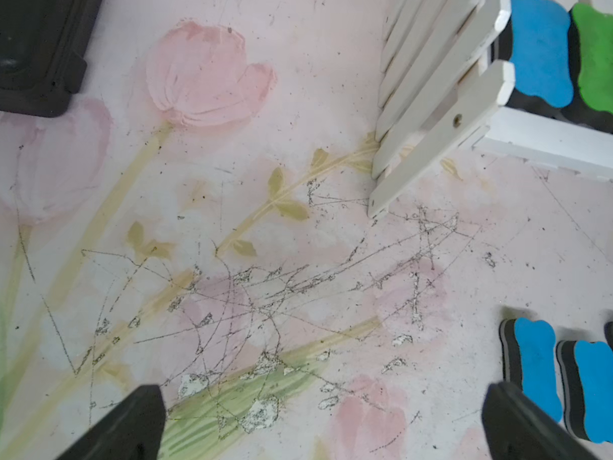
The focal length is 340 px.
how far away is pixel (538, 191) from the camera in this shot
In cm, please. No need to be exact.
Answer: 33 cm.
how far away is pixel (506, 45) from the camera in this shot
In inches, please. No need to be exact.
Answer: 7 in.
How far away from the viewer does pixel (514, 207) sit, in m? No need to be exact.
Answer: 0.32 m.
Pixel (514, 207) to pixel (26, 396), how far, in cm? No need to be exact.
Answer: 41 cm.
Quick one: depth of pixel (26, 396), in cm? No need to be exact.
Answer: 23 cm.
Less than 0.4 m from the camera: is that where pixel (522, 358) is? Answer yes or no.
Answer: Yes.
